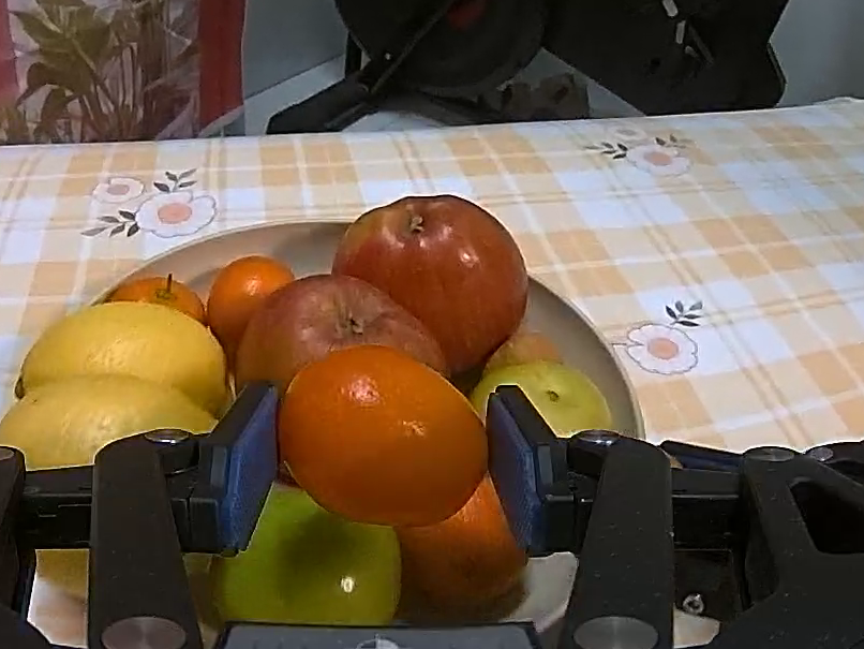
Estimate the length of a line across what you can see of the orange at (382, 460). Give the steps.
Real size ≈ 3.3 cm
Opposite edges: (382, 347), (382, 524)
Size in pixels = 524 − 347 = 177 px
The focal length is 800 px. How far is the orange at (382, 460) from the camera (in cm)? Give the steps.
Depth = focal length × real size ÷ size in pixels = 800 × 3.3 ÷ 177 = 14.9 cm
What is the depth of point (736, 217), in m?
0.393
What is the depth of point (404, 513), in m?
0.140
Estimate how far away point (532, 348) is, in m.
0.264
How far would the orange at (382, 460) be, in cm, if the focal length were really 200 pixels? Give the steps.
Depth = focal length × real size ÷ size in pixels = 200 × 3.3 ÷ 177 = 3.7 cm
